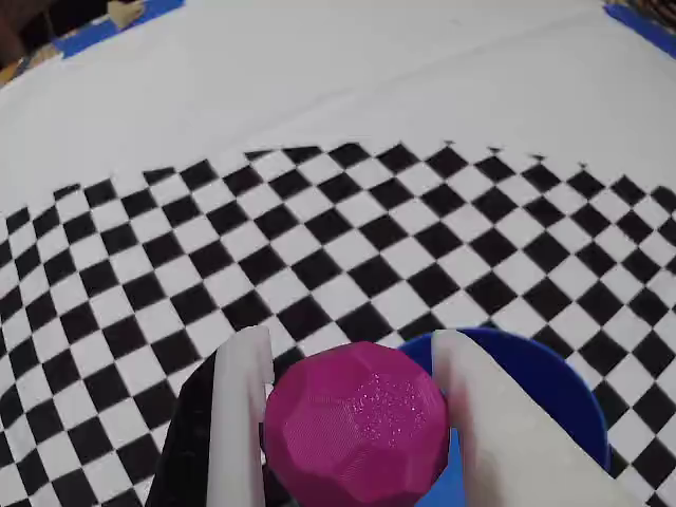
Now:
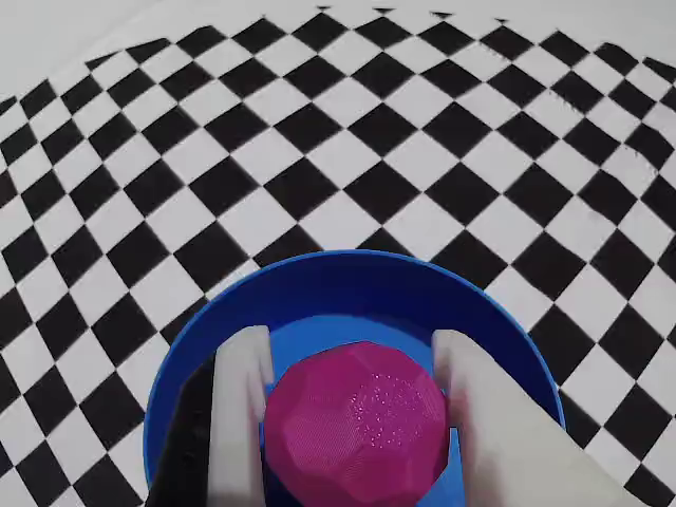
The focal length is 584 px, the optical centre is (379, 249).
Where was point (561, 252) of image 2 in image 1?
[612, 345]
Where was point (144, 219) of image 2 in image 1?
[308, 291]
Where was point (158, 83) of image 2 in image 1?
[314, 186]
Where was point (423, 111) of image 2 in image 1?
[521, 236]
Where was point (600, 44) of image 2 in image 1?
[654, 189]
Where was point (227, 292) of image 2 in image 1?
[400, 345]
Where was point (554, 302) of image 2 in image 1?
[603, 377]
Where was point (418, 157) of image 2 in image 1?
[517, 271]
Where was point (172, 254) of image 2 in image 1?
[333, 320]
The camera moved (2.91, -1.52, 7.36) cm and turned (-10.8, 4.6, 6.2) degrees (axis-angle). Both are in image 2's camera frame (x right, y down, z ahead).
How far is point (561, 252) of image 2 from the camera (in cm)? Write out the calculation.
Match in image 1: (612, 345)
Lens distortion: too large to triangulate
Depth ~ 19.0 cm
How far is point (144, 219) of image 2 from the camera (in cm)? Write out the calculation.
Match in image 1: (308, 291)
Lens distortion: too large to triangulate
Depth ~ 19.3 cm
